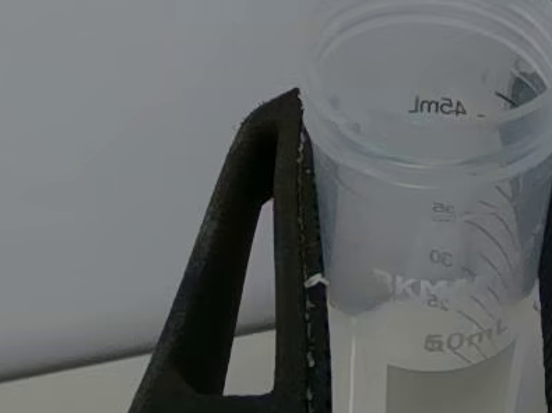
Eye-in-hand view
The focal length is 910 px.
does point (x=310, y=163) exceed 0.1 m in distance from the camera
Answer: yes
Point (x=165, y=152) vs point (x=361, y=257): is the first one farther from the camera?
Answer: yes
Taking depth into account, what's the distance between point (x=361, y=257) and point (x=37, y=134)? Answer in m.
Answer: Estimated: 0.230 m.
